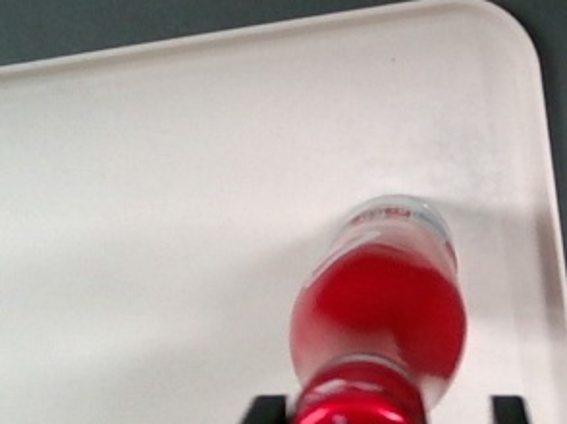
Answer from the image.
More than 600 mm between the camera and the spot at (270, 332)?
Nope.
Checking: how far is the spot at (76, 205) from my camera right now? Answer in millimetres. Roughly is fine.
Approx. 349 mm.
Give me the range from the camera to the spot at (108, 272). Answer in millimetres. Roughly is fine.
Approx. 350 mm.
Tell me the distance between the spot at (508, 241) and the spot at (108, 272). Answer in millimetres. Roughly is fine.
Approx. 176 mm.
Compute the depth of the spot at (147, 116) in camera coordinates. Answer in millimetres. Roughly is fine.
Approx. 335 mm.
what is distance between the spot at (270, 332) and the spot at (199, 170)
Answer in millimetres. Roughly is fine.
Approx. 77 mm.
